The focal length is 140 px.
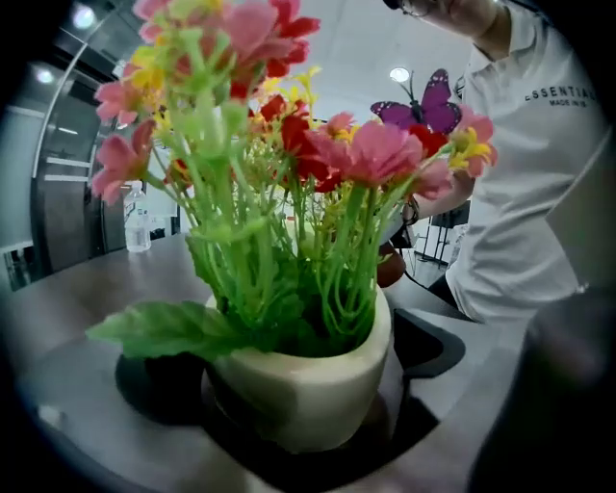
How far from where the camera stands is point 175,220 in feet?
7.653

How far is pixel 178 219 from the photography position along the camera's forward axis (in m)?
2.350

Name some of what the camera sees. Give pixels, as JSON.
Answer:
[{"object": "desk", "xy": [87, 288]}, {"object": "flower pot", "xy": [305, 385]}]
